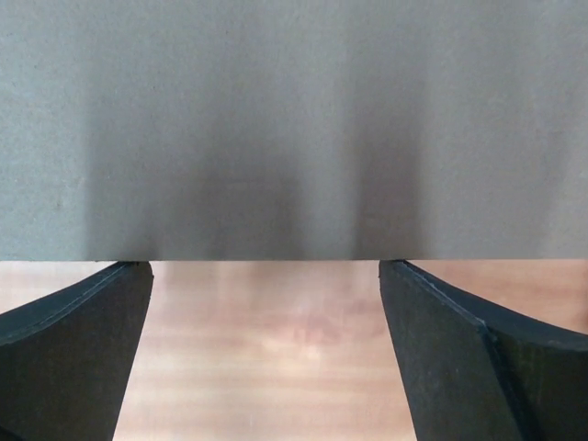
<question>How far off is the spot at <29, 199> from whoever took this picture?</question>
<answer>117 mm</answer>
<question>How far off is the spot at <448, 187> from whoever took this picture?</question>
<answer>131 mm</answer>
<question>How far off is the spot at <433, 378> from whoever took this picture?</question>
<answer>108 mm</answer>
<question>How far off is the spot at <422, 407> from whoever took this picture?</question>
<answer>116 mm</answer>
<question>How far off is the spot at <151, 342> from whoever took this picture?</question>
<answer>192 mm</answer>
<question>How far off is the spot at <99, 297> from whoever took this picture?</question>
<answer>102 mm</answer>
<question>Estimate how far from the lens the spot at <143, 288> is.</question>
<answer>138 mm</answer>
